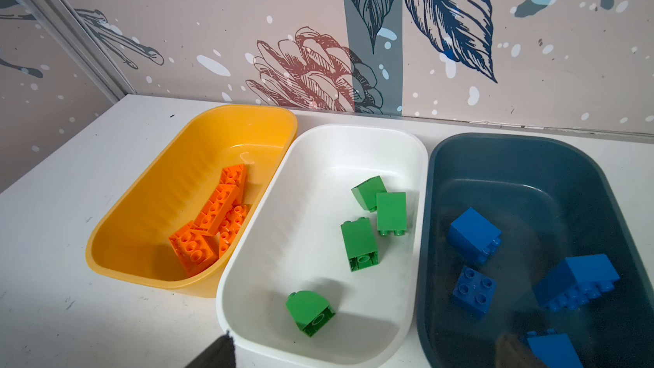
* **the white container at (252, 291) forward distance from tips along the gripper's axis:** 5 inches
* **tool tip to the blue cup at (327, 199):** Not in this picture
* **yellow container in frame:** Yes
